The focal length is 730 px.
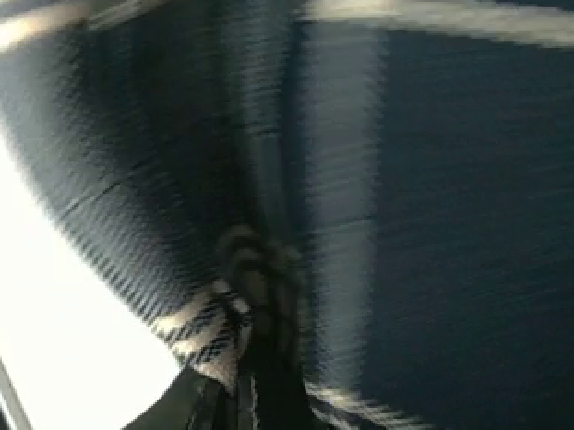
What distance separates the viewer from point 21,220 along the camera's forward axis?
1.320ft

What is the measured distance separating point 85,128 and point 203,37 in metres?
0.03

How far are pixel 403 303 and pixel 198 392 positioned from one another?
0.113 feet

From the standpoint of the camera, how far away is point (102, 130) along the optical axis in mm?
127

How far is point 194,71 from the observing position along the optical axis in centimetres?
13.8

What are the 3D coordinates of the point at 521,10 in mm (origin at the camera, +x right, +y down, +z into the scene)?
(31, -28, 104)

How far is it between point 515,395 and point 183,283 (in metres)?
0.06

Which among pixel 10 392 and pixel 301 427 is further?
pixel 10 392

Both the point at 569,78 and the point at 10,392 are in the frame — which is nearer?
the point at 569,78

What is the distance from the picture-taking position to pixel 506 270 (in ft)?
0.35

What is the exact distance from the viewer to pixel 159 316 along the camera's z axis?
0.13m

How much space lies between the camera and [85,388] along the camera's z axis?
355 millimetres

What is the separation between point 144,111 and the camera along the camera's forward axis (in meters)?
0.13

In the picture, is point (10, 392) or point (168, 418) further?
point (10, 392)

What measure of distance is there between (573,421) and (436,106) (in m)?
0.05

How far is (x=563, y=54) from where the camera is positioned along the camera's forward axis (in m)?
0.10

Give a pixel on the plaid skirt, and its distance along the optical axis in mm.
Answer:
[501, 178], 106 mm

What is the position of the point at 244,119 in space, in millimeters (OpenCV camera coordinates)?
(-8, -18, 139)
